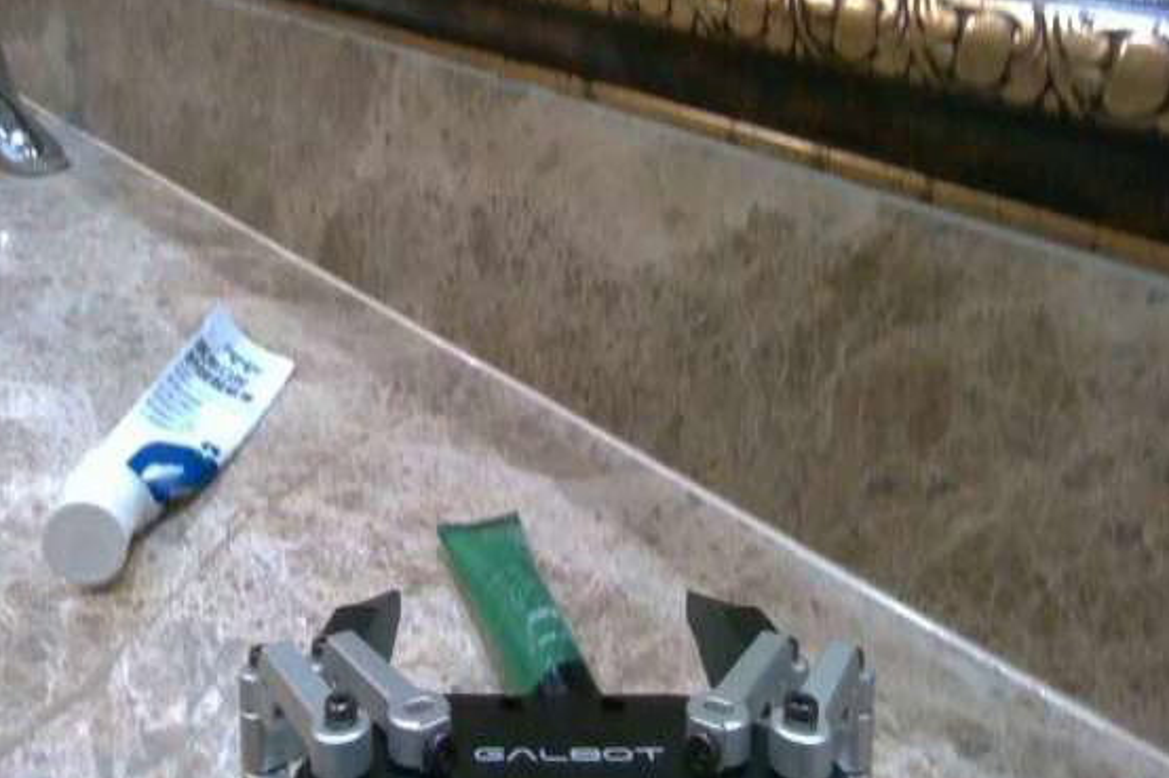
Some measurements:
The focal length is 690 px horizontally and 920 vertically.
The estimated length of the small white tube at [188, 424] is 0.14 m.
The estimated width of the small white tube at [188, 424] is 0.05 m.
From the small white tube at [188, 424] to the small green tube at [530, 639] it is 0.19 m.
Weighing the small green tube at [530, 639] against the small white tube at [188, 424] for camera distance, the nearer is the small green tube.
